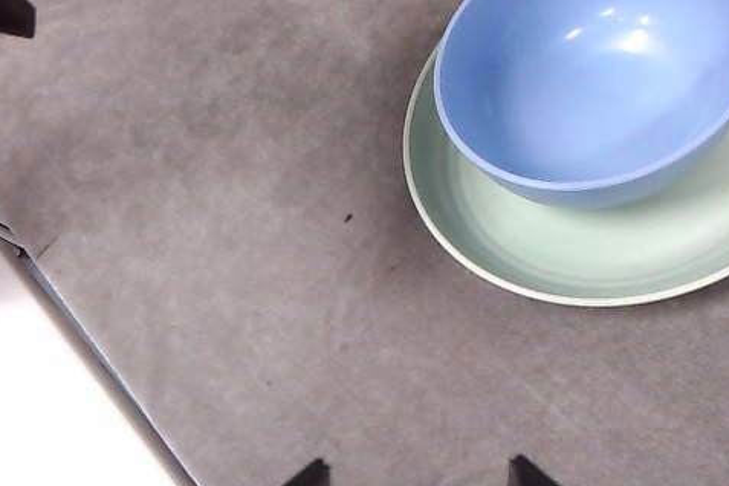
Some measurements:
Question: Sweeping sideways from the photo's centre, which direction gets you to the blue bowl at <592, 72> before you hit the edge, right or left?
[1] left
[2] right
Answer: [2]

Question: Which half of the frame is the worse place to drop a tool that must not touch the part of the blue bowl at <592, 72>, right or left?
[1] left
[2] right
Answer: [2]

